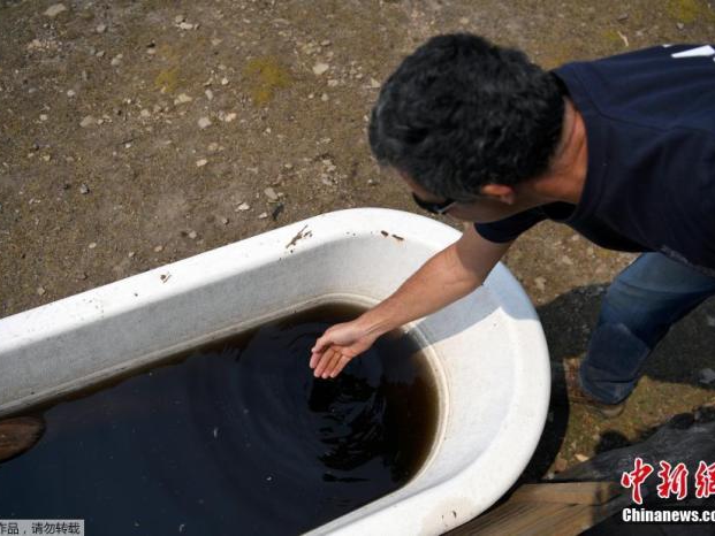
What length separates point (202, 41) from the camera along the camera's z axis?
2849 millimetres

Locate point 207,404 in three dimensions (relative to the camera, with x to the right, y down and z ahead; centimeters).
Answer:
(-42, 39, 192)

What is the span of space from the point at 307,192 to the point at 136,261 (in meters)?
0.65

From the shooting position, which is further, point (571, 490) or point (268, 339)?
point (268, 339)

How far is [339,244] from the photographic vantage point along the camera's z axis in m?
1.89

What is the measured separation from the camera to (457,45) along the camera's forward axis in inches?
40.7

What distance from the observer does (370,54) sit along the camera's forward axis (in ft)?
9.34

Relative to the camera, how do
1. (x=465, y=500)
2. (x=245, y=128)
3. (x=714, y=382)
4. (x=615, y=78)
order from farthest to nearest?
1. (x=245, y=128)
2. (x=714, y=382)
3. (x=465, y=500)
4. (x=615, y=78)

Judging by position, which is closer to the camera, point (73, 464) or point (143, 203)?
point (73, 464)

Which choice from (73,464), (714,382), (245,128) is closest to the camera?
(73,464)

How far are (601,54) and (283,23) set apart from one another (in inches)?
53.9

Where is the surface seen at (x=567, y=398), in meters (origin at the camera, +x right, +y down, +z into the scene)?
(0.66, 0.41, 2.11)

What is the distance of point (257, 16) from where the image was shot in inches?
116

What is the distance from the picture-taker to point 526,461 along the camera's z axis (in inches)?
59.9

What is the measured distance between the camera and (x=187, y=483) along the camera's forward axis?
1.79 m

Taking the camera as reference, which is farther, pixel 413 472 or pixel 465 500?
pixel 413 472

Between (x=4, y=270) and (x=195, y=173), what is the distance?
2.38ft

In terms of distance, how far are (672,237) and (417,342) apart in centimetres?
105

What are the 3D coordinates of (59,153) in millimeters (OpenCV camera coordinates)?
(-1115, -429, 2546)

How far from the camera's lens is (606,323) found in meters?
1.78

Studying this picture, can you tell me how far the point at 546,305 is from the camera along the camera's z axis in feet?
7.57

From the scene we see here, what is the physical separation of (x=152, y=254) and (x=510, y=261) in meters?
1.25

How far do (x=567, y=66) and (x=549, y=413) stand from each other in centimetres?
127
